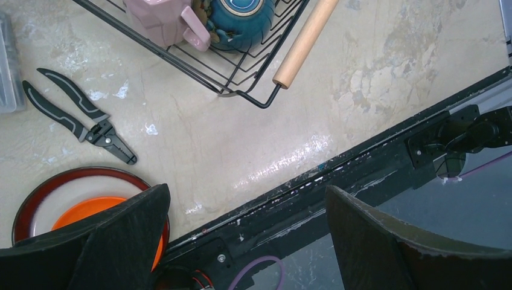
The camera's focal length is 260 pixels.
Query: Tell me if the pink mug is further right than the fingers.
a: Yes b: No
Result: b: No
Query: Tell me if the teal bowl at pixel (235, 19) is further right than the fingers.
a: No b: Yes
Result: a: No
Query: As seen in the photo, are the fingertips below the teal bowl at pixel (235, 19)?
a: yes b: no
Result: a: yes
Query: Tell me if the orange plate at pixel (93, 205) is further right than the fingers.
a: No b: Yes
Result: a: No
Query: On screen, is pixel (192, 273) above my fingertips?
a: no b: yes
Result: a: no
